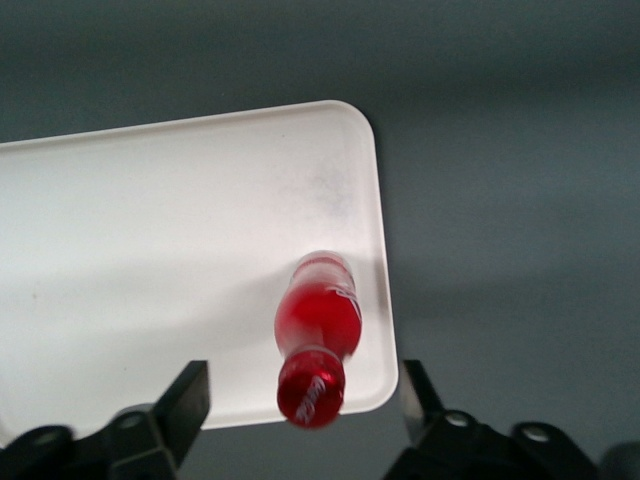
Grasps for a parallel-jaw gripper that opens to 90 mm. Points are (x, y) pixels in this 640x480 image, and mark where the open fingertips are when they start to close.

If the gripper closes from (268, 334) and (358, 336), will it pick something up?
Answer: Yes

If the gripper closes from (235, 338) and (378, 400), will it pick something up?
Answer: Yes

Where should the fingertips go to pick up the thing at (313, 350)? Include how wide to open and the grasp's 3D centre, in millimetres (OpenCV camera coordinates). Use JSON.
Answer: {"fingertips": [[259, 361], [364, 364]], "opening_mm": 49, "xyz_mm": [-6, 58, 181]}

